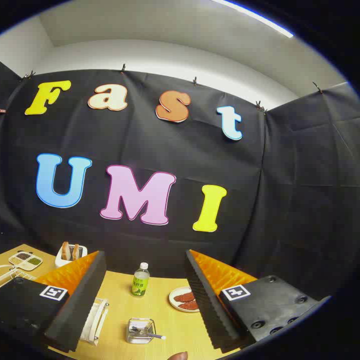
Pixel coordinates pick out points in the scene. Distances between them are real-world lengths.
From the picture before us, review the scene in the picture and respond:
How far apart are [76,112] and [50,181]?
1.450ft

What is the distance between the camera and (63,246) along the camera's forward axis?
0.460 meters

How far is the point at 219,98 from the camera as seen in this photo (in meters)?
0.914

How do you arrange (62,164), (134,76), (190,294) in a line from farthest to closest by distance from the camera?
(134,76)
(62,164)
(190,294)

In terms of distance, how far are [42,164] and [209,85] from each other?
116.1 centimetres

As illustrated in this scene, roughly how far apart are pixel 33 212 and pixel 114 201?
478 millimetres

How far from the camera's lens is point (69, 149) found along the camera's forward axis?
658mm

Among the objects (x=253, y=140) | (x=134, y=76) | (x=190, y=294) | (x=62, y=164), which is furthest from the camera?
(x=253, y=140)

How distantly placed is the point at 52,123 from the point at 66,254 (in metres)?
0.754

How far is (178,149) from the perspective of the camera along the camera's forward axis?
81.5 cm

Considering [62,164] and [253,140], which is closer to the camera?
[62,164]

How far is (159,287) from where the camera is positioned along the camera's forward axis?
589 millimetres

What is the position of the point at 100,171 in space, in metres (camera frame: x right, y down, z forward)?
(-0.369, -0.048, 0.700)

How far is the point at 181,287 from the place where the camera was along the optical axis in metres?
0.585

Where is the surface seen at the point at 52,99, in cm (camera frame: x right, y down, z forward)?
(-70.2, -56.8, 62.3)

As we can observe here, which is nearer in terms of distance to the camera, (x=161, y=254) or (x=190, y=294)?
(x=190, y=294)

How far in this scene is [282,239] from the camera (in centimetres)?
75.2

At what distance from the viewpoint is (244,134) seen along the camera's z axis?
0.948m

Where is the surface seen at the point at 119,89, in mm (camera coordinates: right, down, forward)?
(-303, -587, 734)

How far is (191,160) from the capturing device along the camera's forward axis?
83.4cm

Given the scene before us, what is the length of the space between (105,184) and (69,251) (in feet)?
1.278

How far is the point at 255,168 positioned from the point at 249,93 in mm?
684

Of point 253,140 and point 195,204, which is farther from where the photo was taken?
point 253,140
